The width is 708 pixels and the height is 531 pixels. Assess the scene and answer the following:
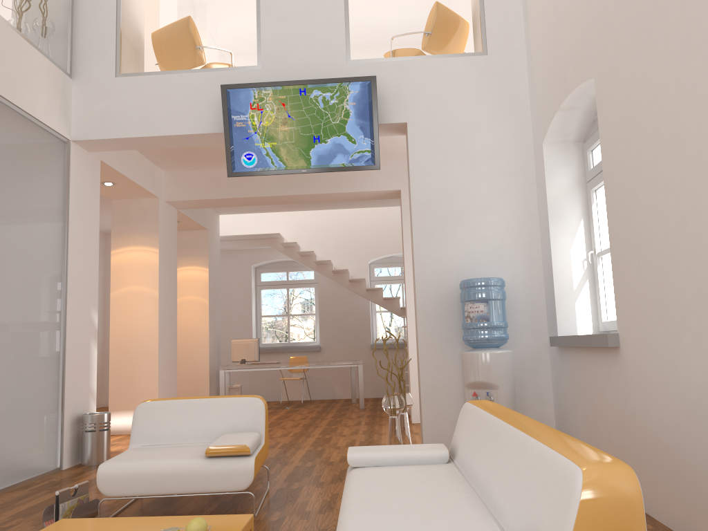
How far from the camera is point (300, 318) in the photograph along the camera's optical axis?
549 inches

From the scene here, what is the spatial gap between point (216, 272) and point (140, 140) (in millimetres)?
4926

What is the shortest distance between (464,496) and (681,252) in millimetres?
1531

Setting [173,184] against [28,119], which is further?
[173,184]

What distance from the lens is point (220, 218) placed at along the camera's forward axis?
40.0ft

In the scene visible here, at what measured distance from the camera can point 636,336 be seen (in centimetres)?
343

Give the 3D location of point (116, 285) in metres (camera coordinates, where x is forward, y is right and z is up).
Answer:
(7.86, -3.05, -0.25)

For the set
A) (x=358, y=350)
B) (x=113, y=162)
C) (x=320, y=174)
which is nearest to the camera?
(x=113, y=162)

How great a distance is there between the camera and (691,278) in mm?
2791

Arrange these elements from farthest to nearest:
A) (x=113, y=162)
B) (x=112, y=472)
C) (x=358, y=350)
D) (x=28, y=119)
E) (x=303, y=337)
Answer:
(x=303, y=337)
(x=358, y=350)
(x=113, y=162)
(x=28, y=119)
(x=112, y=472)

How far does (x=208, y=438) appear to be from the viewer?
4.16 m

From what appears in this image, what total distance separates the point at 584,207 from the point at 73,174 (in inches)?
182

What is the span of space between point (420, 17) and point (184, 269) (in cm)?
605

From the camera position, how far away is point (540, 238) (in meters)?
5.41

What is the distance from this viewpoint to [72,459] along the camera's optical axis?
5530mm

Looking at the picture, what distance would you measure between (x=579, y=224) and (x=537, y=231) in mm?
406

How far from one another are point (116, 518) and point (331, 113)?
12.1 ft

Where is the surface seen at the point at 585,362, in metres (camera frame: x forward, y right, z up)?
(4.34, 1.64, -0.69)

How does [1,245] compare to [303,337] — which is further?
[303,337]

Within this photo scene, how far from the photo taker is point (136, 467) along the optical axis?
3580mm

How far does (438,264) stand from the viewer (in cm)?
543

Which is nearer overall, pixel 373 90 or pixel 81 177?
pixel 373 90

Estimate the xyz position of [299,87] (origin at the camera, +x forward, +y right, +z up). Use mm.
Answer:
(5442, -488, 1580)
